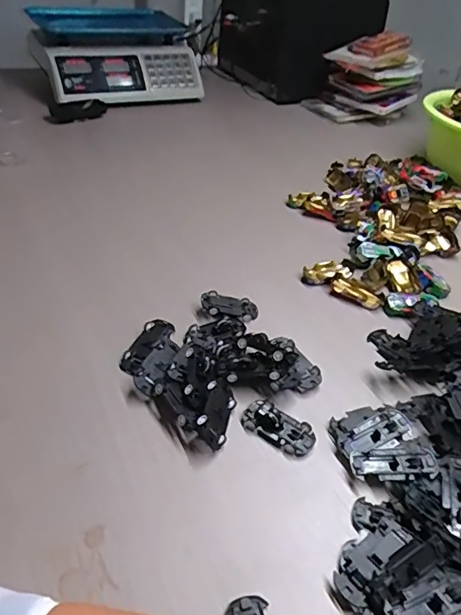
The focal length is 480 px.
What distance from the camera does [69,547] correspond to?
0.332 metres

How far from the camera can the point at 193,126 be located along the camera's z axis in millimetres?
1183

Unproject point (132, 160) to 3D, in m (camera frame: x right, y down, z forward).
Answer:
(-0.234, -0.350, 1.137)

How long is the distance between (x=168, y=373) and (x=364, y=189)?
48.0cm

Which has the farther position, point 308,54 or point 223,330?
point 308,54

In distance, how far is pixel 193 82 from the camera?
109.8 cm

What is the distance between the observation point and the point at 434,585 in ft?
1.032

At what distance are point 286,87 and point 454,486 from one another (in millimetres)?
1081

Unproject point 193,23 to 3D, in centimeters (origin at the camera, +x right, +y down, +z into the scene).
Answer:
(-9.2, -71.2, 120.1)

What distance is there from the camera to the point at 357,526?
35.4 cm

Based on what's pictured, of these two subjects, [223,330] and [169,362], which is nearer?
[169,362]

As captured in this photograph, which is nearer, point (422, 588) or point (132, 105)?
point (422, 588)

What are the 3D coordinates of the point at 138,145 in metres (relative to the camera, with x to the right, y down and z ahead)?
(-0.218, -0.384, 1.135)

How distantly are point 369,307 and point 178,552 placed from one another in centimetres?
34.9

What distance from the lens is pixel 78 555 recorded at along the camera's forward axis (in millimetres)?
327

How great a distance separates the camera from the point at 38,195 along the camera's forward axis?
0.982 m

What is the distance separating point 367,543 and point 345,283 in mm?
320

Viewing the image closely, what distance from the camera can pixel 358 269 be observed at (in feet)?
1.984

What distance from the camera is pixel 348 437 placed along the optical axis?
0.406 metres

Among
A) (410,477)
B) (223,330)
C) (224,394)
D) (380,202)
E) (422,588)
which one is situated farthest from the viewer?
(380,202)

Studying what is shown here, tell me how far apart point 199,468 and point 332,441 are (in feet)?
0.386

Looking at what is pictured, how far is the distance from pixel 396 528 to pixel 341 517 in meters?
0.038

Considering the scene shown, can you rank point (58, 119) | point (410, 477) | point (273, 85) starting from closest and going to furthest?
point (410, 477) < point (58, 119) < point (273, 85)
